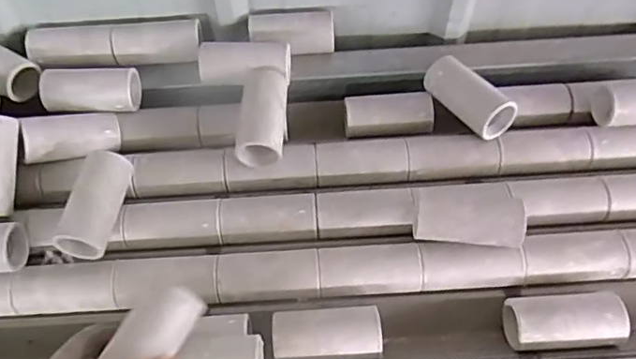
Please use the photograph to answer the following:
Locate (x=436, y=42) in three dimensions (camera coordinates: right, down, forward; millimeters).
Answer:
(123, -142, 580)

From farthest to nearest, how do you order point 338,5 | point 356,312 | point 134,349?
point 338,5 → point 356,312 → point 134,349

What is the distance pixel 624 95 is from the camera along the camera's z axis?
488 mm

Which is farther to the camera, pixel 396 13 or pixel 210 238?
pixel 396 13

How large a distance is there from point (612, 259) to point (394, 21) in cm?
29.5

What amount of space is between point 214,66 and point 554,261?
0.337 metres

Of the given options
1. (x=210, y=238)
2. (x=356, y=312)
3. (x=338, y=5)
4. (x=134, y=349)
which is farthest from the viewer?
(x=338, y=5)

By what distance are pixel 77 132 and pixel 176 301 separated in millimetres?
213

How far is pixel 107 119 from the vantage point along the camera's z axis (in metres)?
0.513

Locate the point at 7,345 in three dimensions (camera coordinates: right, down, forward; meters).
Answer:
(-0.255, 0.136, 0.455)

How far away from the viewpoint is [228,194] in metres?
0.508

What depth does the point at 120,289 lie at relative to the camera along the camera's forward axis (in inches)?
17.61

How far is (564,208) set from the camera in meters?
0.482

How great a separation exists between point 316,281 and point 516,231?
0.528ft

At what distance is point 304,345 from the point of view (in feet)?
1.386

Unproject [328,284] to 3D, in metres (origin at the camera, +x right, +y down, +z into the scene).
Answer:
(0.008, 0.084, 0.447)

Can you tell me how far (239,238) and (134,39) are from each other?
21.8 centimetres

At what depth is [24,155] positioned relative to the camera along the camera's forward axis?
0.475 metres

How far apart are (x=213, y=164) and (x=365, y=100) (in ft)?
0.502

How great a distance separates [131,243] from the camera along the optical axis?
1.527ft

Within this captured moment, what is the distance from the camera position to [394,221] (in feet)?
1.561

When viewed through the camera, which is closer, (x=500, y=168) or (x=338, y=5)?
(x=500, y=168)

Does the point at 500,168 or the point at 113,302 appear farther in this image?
the point at 500,168
